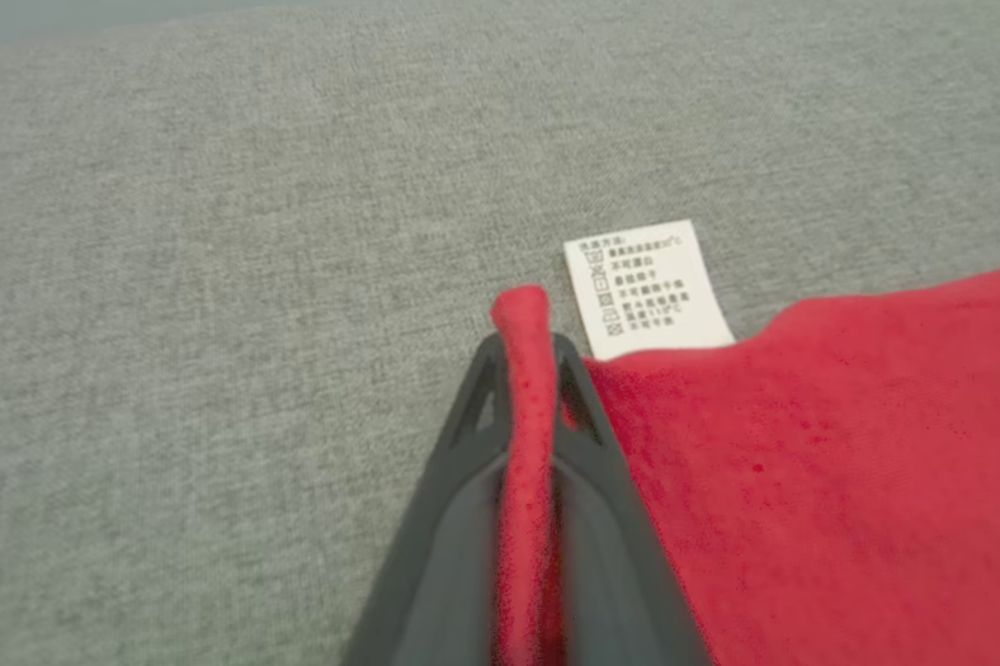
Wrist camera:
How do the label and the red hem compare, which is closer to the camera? the red hem
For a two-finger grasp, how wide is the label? 2.6 centimetres
